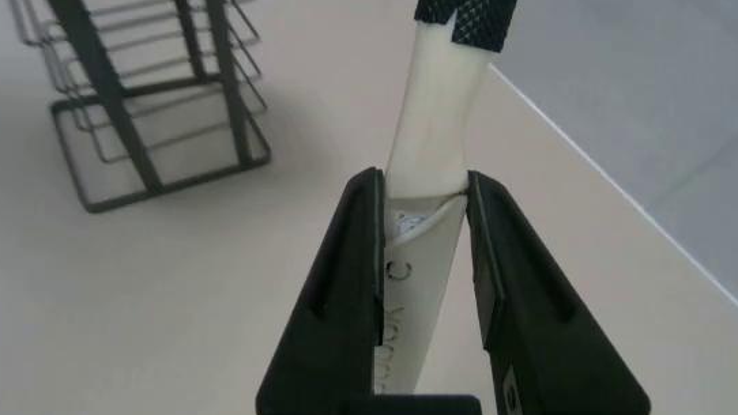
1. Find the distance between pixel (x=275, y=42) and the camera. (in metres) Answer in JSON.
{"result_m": 0.563}
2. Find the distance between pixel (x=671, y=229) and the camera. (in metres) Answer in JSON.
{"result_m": 0.457}
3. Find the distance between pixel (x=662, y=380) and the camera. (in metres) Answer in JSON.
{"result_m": 0.406}
